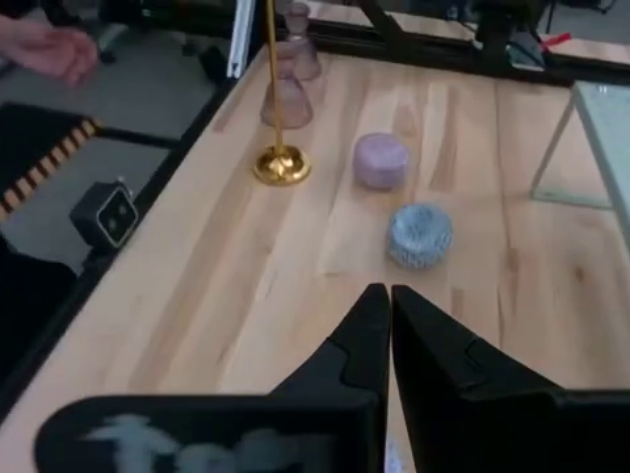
Query: narrower than 0.024 meters, the blue-and-white patterned holder?
(A) No (B) Yes
Result: A
